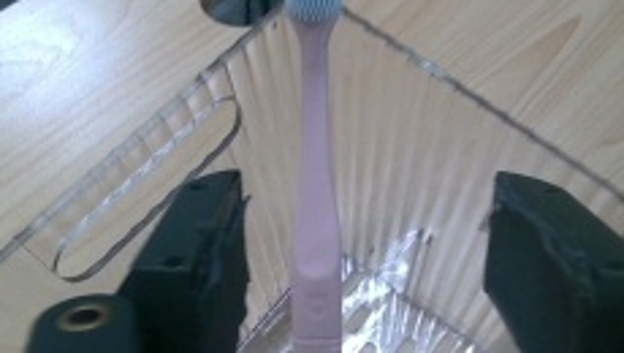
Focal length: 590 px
- Compute the depth of the point at (245, 142) in camera coordinates.
Options: 14.9 centimeters | 4.9 centimeters | 10.3 centimeters | 7.1 centimeters
- 14.9 centimeters
- What is the depth value of the point at (131, 319)?
Options: 7.5 centimeters | 3.8 centimeters
- 7.5 centimeters
- The point at (543, 297) to the point at (470, 319), how far?
Options: 23.6 centimeters | 5.6 centimeters | 11.4 centimeters | 48.6 centimeters
- 11.4 centimeters
- Is the point at (581, 194) more remote from the camera than the point at (543, 297)?
Options: Yes | No
- Yes
- Need depth of the point at (470, 319) from the camera.
Options: 33.3 centimeters | 57.2 centimeters | 19.4 centimeters
- 19.4 centimeters
- Looking at this photo, is the point at (36, 226) farther from the camera than the point at (427, 145)?
Options: No | Yes
- No
- Measure the straight-line distance from the point at (427, 145) to the point at (581, 194).
Options: 7.8 centimeters | 15.3 centimeters | 3.9 centimeters
- 3.9 centimeters
